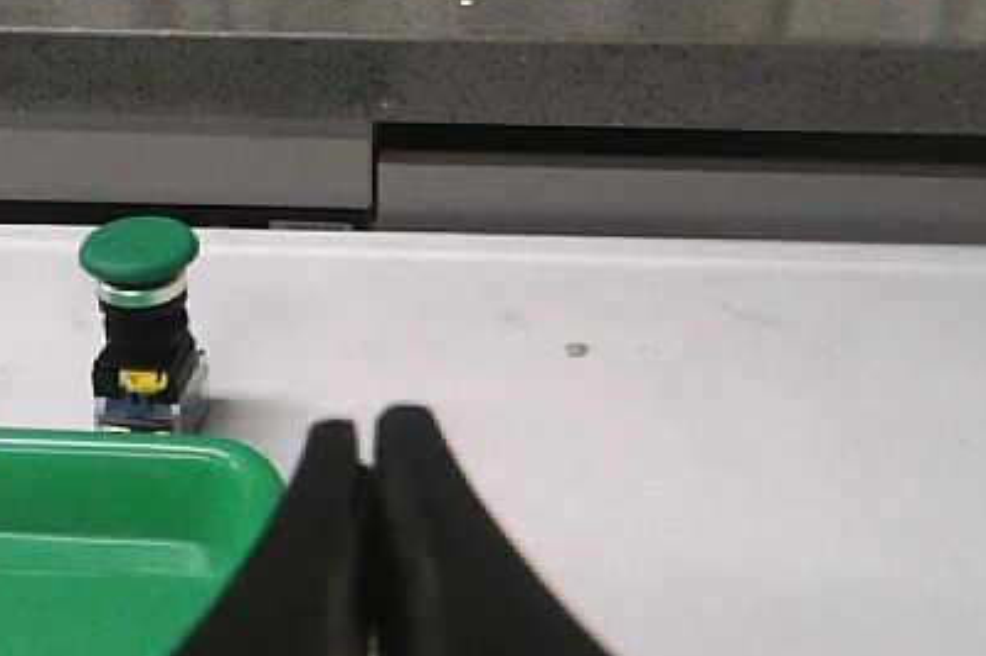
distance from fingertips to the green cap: 0.28 m
